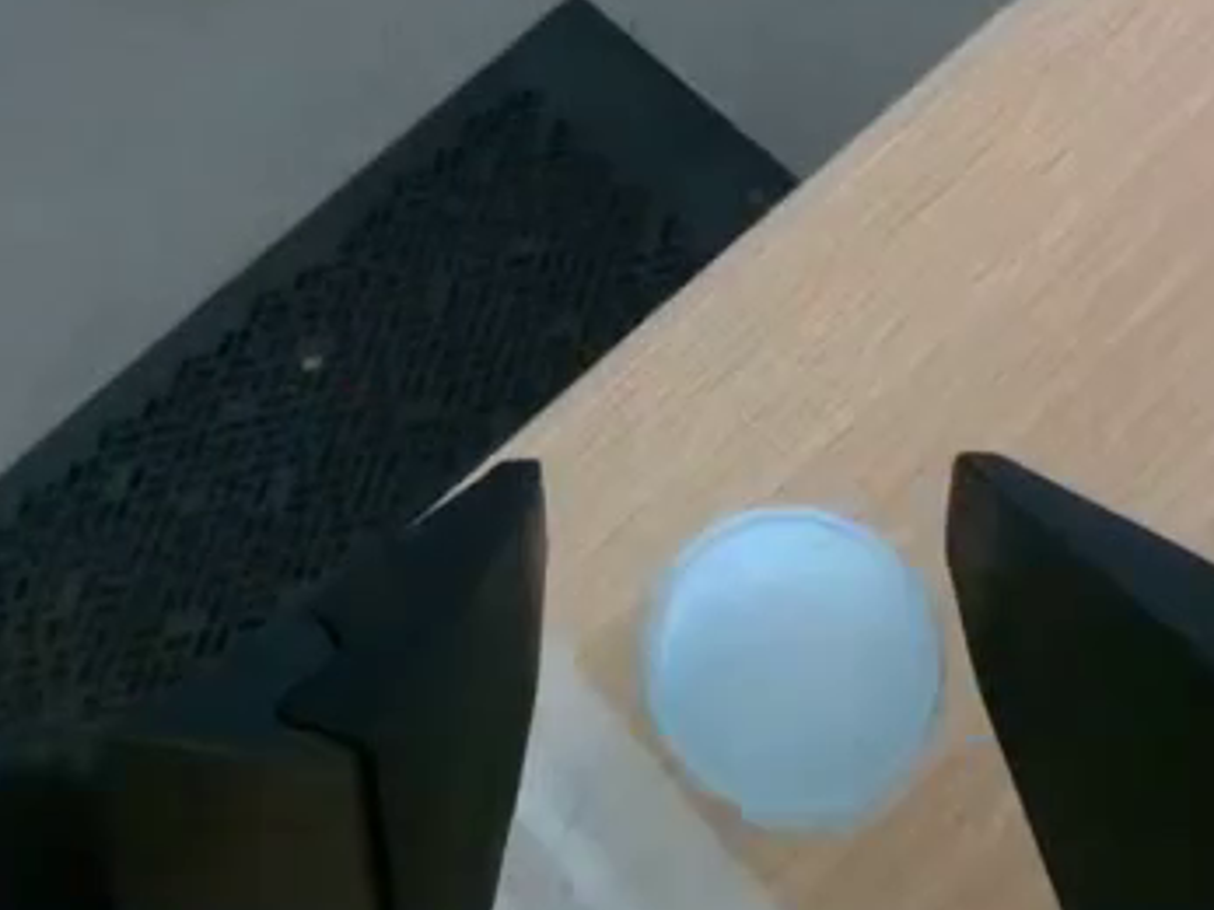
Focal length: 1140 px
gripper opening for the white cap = 25 millimeters
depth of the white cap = 98 millimeters
